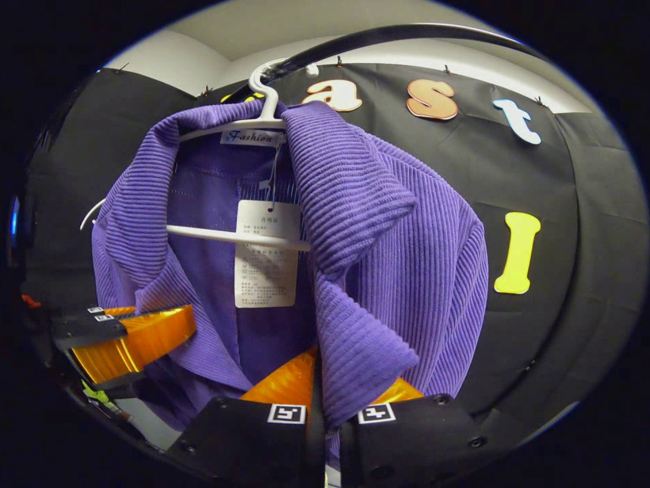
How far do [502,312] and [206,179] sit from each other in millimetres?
785

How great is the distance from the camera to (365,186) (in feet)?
0.277

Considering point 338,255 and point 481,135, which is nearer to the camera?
point 338,255

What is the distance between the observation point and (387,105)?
0.600 m

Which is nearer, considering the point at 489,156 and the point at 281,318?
the point at 281,318

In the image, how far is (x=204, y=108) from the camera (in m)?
0.113

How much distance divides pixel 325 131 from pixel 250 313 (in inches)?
6.11

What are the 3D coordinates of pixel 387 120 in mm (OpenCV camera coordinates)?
(210, -478, 601)

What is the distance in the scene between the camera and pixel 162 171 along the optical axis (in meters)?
0.108

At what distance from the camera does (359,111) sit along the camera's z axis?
2.052 ft

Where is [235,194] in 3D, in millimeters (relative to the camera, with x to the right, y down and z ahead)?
(-68, -42, 149)

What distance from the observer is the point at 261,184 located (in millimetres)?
150

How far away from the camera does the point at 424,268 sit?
11.7 centimetres

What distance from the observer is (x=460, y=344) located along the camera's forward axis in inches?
4.81

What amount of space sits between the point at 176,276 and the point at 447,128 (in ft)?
2.681

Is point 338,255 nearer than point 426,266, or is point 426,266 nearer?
point 338,255

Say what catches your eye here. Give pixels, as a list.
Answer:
- hanger [246,234]

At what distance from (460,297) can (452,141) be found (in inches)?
26.77
